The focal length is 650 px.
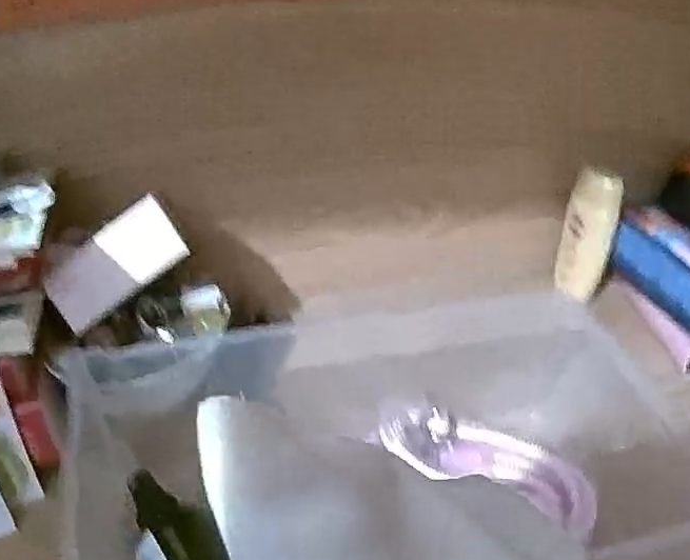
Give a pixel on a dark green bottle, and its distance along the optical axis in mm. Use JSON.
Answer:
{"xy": [183, 556], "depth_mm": 234}

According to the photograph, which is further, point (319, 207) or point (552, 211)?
point (552, 211)

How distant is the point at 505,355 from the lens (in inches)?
13.83

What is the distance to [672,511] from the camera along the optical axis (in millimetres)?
253

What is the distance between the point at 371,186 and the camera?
1.418 ft

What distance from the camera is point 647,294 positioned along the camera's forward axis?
17.02 inches

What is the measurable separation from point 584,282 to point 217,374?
29.0 cm

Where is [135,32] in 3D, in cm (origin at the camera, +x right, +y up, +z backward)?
(-11.7, 13.9, -32.4)

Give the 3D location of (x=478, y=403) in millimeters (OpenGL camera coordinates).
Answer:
(78, -72, -370)

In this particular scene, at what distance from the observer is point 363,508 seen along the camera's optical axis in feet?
0.30

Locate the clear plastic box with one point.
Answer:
(689, 522)

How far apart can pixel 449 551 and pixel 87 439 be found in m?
0.23

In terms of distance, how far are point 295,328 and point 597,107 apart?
1.033 feet

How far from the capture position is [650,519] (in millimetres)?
265

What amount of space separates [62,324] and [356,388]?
0.532 ft

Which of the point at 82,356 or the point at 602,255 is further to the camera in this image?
the point at 602,255

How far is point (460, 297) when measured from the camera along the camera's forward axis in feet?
1.67

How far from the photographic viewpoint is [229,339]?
0.963 ft

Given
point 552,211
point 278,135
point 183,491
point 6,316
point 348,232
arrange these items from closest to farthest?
point 6,316, point 183,491, point 278,135, point 348,232, point 552,211
